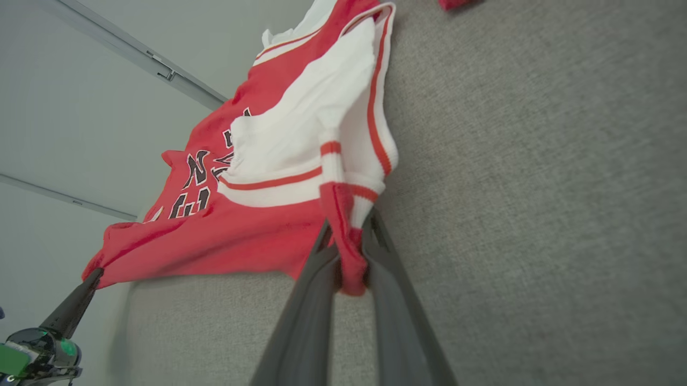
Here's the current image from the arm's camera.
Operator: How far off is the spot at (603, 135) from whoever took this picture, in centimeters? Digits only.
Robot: 7.6
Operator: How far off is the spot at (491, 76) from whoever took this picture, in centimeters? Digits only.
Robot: 10.5
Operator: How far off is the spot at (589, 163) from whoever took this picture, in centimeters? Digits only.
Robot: 7.7
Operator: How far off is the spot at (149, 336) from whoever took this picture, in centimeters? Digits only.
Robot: 27.4
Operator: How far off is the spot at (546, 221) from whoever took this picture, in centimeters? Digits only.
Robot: 8.1
